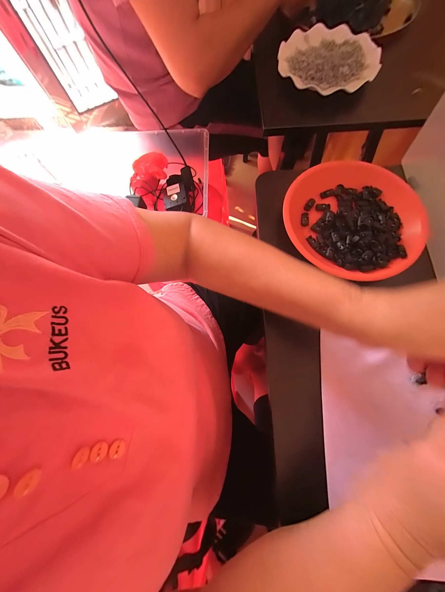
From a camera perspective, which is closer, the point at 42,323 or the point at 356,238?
the point at 42,323

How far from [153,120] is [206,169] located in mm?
250

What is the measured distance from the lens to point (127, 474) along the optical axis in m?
0.16

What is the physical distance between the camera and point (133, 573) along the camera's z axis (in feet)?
0.46

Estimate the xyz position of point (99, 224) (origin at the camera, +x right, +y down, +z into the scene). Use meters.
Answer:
(-0.102, -0.059, 0.168)

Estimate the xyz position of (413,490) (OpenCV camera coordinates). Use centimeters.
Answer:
(13.8, 14.1, 14.7)

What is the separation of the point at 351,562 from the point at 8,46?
2564 millimetres

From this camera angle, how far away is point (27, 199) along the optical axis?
13.6 cm

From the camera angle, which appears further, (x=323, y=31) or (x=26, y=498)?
(x=323, y=31)

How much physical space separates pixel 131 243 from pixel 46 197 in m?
0.06

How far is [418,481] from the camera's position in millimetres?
146

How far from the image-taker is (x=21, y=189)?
13.5cm

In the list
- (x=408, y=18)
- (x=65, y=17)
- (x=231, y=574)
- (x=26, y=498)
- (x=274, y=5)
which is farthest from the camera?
(x=65, y=17)

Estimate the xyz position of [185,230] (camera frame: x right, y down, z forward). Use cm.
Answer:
(-4.5, -8.0, 24.6)

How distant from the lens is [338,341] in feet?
0.86

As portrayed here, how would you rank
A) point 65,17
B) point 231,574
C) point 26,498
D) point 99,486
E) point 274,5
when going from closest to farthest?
1. point 26,498
2. point 99,486
3. point 231,574
4. point 274,5
5. point 65,17

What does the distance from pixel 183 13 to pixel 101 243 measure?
0.44 m

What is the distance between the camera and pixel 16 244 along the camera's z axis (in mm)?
123

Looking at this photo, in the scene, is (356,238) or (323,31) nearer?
(356,238)

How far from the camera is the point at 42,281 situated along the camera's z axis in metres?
0.13

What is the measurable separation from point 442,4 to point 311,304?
952 mm

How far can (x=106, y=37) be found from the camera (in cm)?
45.0

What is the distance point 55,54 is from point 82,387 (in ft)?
5.43
